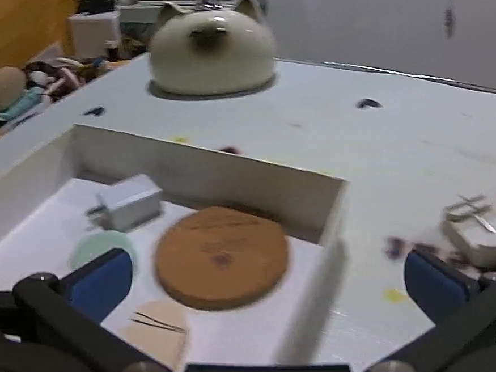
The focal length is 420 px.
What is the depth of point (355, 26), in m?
1.174
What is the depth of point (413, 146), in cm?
42.3
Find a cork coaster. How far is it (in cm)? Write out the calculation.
Location: (220, 259)
Endpoints: (156, 258), (287, 258)
Size in the image = 287 − 156 = 131 px
True size ≈ 9.3 cm
Distance = focal length × true size ÷ size in the image = 420 × 9.3 ÷ 131 = 29.8 cm
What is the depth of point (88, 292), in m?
0.097
